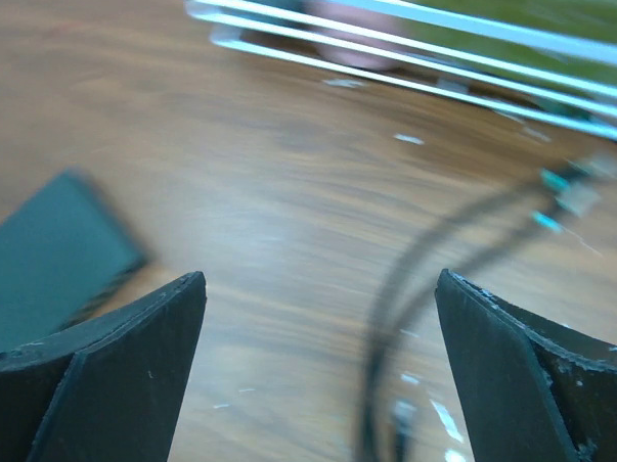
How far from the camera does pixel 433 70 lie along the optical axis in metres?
0.316

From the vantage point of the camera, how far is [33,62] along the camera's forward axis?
37.8 centimetres

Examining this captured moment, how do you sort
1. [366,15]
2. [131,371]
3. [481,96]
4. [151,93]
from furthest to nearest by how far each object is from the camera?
1. [151,93]
2. [481,96]
3. [366,15]
4. [131,371]

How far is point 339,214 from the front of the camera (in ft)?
1.014

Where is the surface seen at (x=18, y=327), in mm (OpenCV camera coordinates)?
(-213, 71, 299)

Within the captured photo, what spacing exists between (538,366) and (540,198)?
0.829 feet

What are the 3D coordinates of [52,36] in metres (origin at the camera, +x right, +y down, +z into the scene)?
(-0.239, -0.182, 0.381)

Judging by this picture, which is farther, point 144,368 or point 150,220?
point 150,220

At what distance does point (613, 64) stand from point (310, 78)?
0.209m

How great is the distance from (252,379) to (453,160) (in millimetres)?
223

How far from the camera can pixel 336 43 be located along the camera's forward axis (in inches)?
11.26

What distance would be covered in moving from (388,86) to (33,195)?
11.62 inches

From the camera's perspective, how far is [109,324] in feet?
0.315

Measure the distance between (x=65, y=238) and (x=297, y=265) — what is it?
0.579 ft

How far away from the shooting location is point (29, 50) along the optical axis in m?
0.382

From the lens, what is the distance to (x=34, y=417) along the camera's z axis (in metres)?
0.063

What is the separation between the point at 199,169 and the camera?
0.333 metres

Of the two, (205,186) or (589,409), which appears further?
(205,186)

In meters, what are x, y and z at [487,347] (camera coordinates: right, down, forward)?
(0.046, 0.030, 0.100)

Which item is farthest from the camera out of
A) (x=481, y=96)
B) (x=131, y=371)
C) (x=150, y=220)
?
(x=150, y=220)

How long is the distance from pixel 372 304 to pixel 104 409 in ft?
0.747

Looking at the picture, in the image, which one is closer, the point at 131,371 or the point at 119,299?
the point at 131,371

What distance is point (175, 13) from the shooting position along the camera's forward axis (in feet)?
1.207
